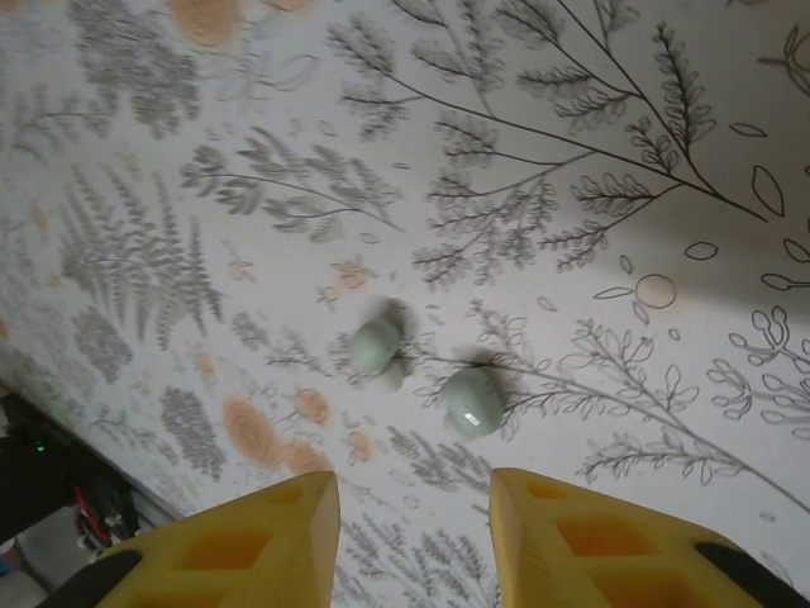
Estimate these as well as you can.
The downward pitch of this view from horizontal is 50 degrees.
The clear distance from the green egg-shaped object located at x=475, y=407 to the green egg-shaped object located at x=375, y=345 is 2.1 cm.
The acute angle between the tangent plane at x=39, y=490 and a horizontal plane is 81 degrees.
